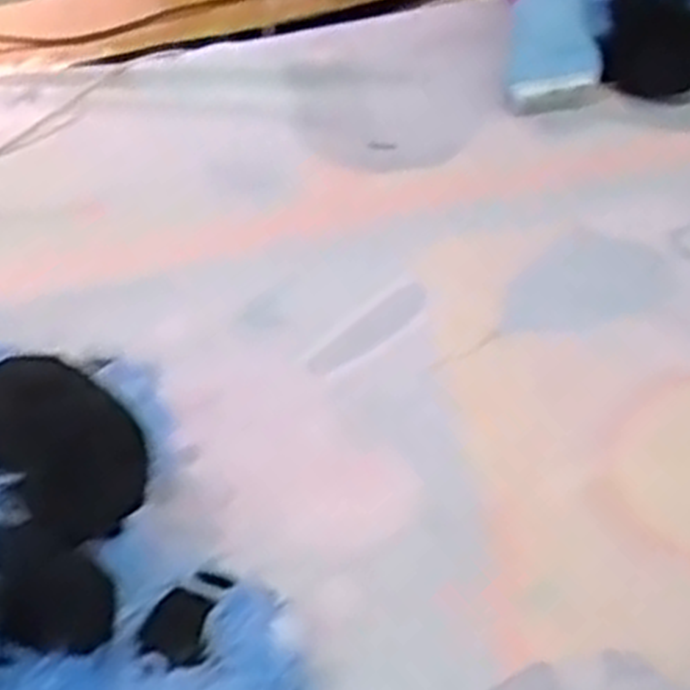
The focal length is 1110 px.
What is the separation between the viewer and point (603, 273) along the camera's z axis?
667 millimetres

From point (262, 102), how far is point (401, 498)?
1.422 ft

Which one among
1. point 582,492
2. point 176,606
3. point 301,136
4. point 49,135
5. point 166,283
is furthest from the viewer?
point 49,135

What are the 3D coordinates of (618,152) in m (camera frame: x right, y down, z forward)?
(0.190, -0.133, 0.750)

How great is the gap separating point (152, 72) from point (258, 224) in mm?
266

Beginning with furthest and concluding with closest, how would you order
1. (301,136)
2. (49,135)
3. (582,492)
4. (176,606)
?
(49,135) → (301,136) → (582,492) → (176,606)

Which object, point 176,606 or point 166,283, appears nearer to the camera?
point 176,606

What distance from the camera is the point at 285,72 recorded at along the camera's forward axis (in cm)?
89.6

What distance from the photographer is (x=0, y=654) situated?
17.51 inches

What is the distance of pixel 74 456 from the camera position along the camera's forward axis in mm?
470

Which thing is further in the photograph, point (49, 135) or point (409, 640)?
point (49, 135)

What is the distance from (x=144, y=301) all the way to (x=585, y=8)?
0.370 metres

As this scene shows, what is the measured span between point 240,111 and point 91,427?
0.437 metres

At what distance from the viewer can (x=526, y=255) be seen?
2.306 feet

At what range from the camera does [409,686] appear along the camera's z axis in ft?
1.553

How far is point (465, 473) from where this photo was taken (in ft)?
1.774

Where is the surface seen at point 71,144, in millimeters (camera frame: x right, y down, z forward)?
(-214, -159, 890)

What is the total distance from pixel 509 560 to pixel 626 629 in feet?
0.196

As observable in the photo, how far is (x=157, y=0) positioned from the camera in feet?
4.051

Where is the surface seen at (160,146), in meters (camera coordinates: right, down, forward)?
(-0.139, -0.151, 0.847)

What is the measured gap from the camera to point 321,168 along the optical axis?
2.568 ft

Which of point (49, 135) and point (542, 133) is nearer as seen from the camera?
point (542, 133)

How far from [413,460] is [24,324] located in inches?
11.62
